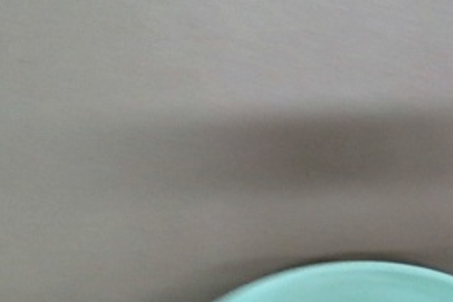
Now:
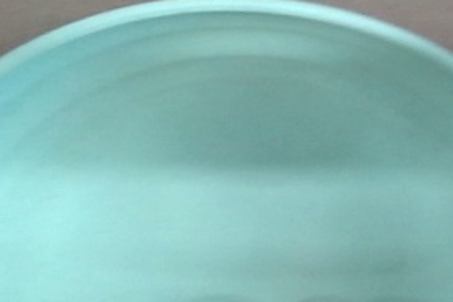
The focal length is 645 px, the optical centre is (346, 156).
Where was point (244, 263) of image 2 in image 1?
out of view
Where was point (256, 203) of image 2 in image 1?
out of view
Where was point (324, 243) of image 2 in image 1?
out of view
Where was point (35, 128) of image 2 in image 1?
out of view
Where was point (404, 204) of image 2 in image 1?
out of view
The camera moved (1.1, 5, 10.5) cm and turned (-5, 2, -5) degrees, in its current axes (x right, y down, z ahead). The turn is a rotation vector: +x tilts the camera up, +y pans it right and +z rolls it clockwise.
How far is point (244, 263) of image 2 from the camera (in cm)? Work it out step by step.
In image 1: out of view, so can't triangulate
Depth ≈ 17.2 cm
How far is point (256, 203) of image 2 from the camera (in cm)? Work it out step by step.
In image 1: out of view, so can't triangulate
Depth ≈ 16.8 cm
